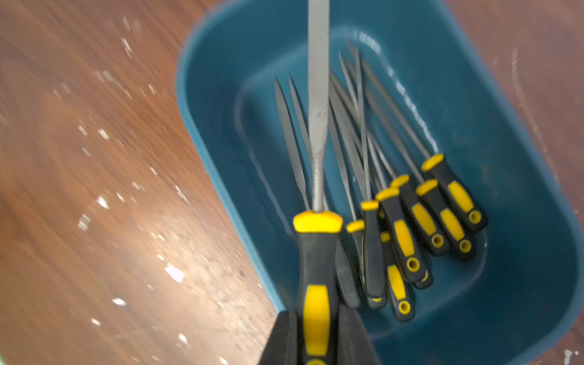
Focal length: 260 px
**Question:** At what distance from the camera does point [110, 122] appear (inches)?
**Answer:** Roughly 9.0in

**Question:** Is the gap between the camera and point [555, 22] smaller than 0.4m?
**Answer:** Yes

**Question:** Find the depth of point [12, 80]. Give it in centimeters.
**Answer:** Roughly 23.7cm

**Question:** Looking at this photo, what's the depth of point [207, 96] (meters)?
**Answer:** Roughly 0.178m

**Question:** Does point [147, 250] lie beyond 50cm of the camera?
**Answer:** No

